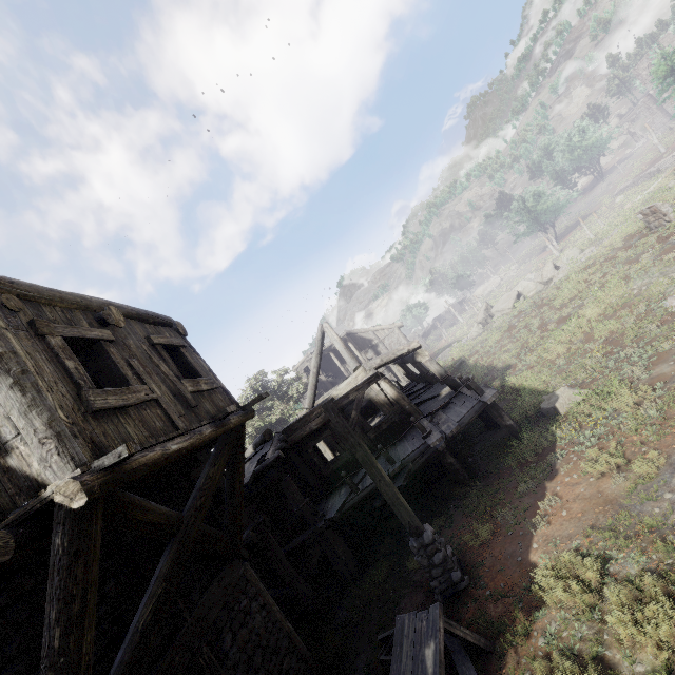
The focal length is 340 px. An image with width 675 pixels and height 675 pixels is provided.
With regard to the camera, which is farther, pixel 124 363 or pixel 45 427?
pixel 124 363

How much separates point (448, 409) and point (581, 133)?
277ft

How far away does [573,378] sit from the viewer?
11.8 meters

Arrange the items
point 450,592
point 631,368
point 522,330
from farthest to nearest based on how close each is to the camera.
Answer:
point 522,330 → point 631,368 → point 450,592

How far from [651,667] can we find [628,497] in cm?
285

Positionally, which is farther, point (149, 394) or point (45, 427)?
point (149, 394)

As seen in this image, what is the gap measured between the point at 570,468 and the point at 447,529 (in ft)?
11.8

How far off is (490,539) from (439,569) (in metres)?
1.46

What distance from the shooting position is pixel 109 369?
5.25 m

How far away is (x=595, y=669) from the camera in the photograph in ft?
13.6

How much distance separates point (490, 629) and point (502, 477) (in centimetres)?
473

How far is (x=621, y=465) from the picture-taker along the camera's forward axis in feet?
22.1

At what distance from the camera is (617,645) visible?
13.6ft

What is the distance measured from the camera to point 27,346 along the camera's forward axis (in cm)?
405

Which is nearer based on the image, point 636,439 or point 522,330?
point 636,439

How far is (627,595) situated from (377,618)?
5.68 meters

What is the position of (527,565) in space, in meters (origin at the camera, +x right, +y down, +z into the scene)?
(3.59, 4.31, 6.36)

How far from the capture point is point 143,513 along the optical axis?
4660mm

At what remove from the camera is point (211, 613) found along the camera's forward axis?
634 cm

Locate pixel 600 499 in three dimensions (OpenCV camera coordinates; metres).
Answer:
(5.03, 3.09, 6.45)

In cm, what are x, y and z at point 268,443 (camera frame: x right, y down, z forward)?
(-272, 417, 1327)

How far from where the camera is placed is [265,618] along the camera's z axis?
7496mm

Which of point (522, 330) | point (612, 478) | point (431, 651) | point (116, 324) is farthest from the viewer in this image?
point (522, 330)
